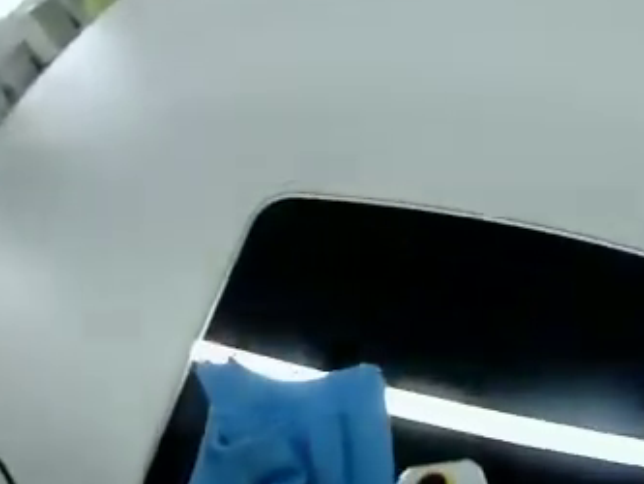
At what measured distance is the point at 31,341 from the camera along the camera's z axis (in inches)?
7.98

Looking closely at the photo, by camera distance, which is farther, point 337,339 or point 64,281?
point 64,281

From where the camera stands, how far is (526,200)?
0.552ft

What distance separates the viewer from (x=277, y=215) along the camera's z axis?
0.193m

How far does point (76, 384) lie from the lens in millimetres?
175

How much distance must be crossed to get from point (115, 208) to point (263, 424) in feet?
0.644

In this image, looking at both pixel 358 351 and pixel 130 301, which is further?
pixel 130 301

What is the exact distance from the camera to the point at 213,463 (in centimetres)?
10.3

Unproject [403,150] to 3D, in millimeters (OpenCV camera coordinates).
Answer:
(42, -47, 203)

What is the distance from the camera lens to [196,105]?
0.284 metres

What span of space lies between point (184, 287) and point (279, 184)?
0.234ft

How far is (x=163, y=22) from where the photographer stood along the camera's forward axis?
1.470ft

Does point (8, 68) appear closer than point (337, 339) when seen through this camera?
No

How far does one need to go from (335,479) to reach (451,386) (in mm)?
53

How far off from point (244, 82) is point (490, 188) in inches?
7.55

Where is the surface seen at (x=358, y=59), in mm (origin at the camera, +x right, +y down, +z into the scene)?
(29, -126, 260)

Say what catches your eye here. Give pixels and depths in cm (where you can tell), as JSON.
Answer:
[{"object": "blue cleaning cloth", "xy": [285, 426], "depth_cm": 10.9}, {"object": "white round table", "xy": [430, 78], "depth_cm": 23.0}, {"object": "dark rectangular mirror", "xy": [488, 310]}]

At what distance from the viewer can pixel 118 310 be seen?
19.4 cm
